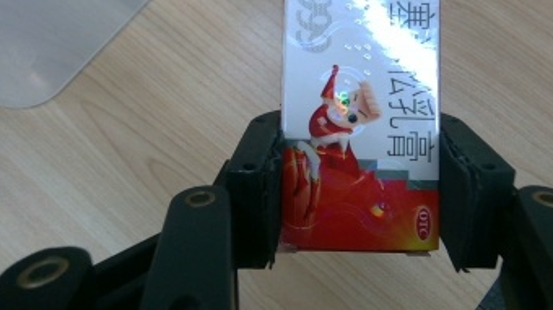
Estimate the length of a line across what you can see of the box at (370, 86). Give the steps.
Real size ≈ 3.9 cm
Edges: (283, 86), (438, 86)
Apparent size = 438 - 283 = 155 px
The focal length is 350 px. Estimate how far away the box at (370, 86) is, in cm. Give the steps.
Distance = focal length · real size / apparent size = 350 · 3.9 / 155 = 8.8 cm
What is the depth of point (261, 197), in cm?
7.2
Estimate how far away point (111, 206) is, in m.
0.18
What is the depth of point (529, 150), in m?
0.19
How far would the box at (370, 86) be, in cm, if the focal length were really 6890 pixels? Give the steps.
Distance = focal length · real size / apparent size = 6890 · 3.9 / 155 = 173.4 cm
